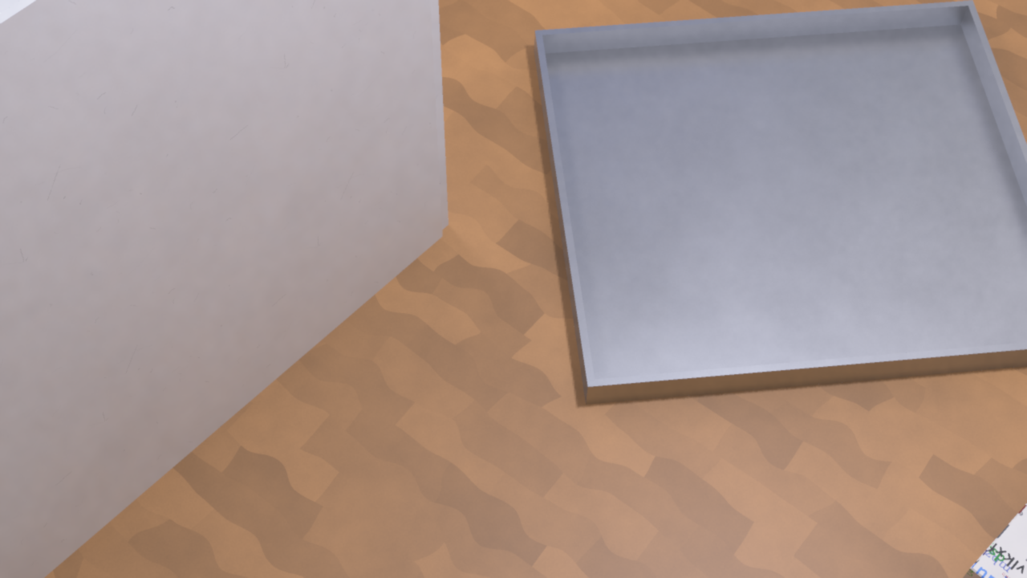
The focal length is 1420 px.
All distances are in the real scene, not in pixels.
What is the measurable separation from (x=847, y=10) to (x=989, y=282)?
0.215 metres

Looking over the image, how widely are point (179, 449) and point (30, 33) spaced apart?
328 millimetres

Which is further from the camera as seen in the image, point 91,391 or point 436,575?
point 436,575

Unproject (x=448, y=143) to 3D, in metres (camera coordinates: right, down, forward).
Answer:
(-0.042, -0.094, 0.917)

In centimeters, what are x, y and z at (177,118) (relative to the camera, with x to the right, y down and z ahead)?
(-14.4, -7.3, 60.6)

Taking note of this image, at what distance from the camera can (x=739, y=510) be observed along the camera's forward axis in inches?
30.82

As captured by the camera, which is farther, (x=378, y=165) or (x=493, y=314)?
(x=493, y=314)

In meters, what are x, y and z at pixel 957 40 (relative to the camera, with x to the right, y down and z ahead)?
(0.303, -0.169, 0.966)

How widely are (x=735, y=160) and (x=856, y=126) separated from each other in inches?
3.40

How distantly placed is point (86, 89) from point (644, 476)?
0.386 meters

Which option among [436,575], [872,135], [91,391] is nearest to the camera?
[91,391]

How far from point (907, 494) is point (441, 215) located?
31.8cm

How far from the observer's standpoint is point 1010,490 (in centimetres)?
79.1

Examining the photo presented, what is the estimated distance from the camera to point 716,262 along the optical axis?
2.844 ft

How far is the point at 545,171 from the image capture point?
2.972 feet

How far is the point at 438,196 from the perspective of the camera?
0.840m

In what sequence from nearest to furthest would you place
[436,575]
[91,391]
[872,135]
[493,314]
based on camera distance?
[91,391] < [436,575] < [493,314] < [872,135]

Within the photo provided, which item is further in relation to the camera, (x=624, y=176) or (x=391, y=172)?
(x=624, y=176)

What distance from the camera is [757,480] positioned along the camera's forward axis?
793mm

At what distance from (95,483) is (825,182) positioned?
0.477 metres

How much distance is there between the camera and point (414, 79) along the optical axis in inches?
29.03

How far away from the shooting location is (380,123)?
73.8 centimetres

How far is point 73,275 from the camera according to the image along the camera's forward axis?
617 millimetres
